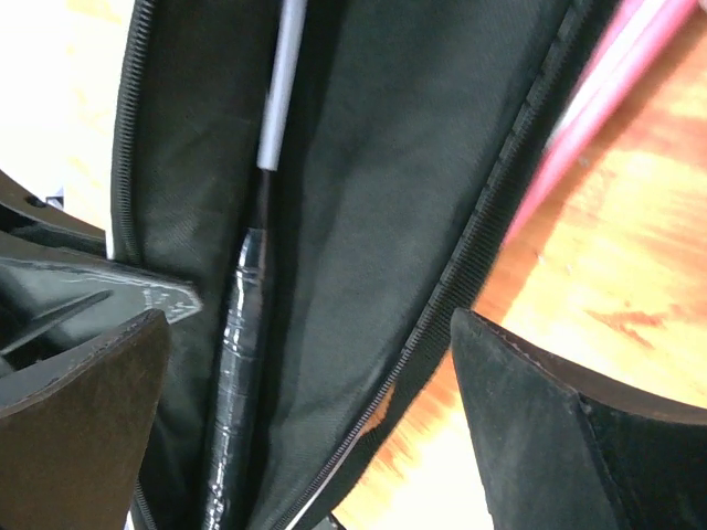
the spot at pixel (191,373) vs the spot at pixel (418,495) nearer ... the spot at pixel (191,373)
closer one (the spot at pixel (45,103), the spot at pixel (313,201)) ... the spot at pixel (313,201)
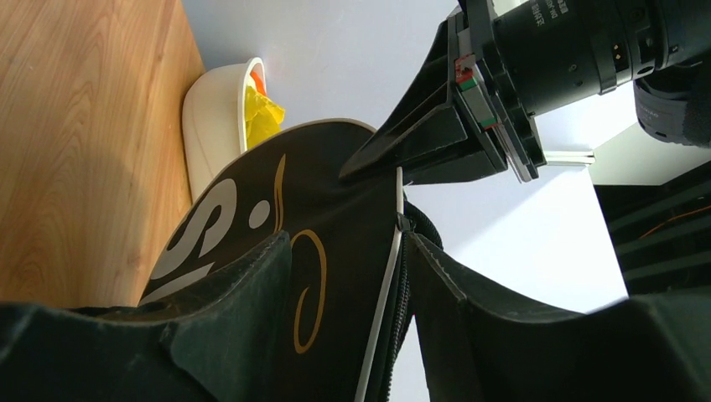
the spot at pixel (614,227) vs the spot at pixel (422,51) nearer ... the spot at pixel (422,51)
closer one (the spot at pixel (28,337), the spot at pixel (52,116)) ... the spot at pixel (28,337)
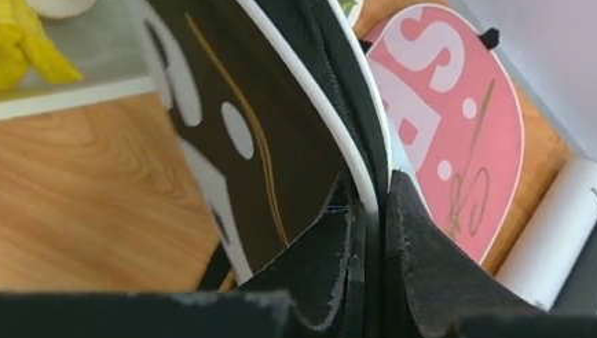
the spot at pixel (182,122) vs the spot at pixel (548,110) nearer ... the spot at pixel (182,122)
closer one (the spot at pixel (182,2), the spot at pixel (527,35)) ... the spot at pixel (182,2)
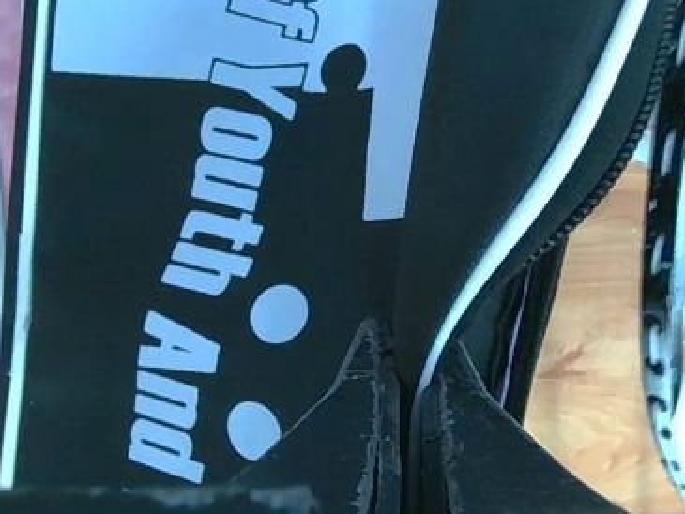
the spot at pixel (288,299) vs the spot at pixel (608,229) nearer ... the spot at pixel (288,299)
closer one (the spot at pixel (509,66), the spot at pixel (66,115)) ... the spot at pixel (509,66)
